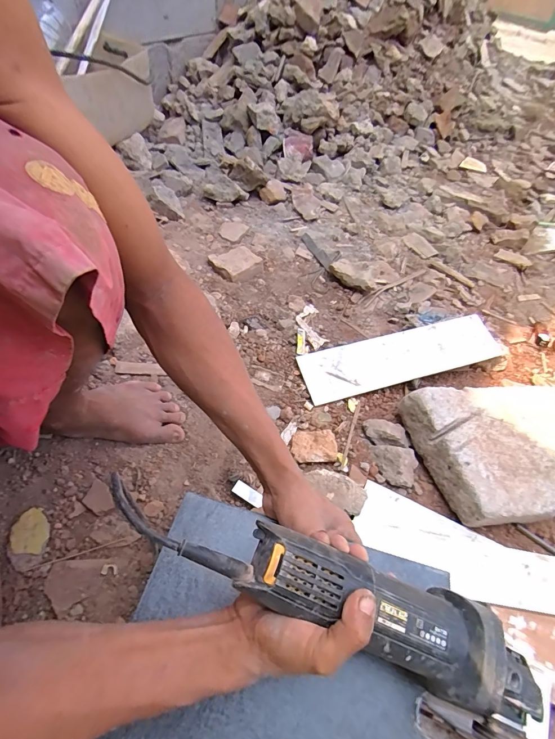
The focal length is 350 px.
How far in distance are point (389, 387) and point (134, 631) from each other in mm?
499

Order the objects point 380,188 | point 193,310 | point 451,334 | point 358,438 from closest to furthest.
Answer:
point 193,310
point 358,438
point 451,334
point 380,188

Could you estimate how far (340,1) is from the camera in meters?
1.14

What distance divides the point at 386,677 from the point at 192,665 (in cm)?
18.0

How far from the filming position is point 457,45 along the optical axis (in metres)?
1.31

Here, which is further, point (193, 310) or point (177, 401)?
point (177, 401)

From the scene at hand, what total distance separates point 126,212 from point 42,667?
1.016ft

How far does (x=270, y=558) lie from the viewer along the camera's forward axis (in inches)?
10.07

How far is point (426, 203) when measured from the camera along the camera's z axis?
3.378 ft

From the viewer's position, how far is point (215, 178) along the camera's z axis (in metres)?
0.99

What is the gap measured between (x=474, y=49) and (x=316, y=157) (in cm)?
93.6

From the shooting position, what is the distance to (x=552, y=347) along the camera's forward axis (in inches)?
28.69

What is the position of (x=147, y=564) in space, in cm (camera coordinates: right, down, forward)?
(-15.5, 23.3, 41.4)

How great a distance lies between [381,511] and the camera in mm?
479

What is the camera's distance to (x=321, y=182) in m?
1.02

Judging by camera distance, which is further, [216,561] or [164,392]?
[164,392]

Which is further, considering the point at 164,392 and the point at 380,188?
the point at 380,188

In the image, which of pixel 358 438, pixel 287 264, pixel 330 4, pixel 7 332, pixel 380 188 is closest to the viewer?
pixel 7 332

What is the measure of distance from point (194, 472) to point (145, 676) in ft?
0.89

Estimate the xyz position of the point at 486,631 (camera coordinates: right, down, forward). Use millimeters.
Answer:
(163, 204, 269)

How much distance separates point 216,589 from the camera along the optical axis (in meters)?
0.34

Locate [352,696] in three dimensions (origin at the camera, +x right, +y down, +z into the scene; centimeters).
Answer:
(6.5, 28.2, 29.8)

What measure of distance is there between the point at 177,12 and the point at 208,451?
144.0 cm
